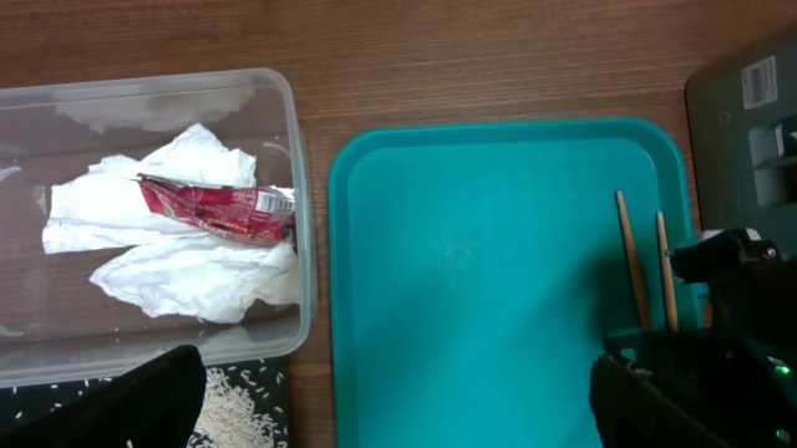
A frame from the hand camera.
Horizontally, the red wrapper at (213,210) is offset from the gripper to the left.
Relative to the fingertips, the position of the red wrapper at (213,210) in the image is higher.
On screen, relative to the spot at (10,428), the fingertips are higher.
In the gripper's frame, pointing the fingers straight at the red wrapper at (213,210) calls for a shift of 148 mm to the left and 58 mm down.
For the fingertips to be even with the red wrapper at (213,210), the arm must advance 220 mm.
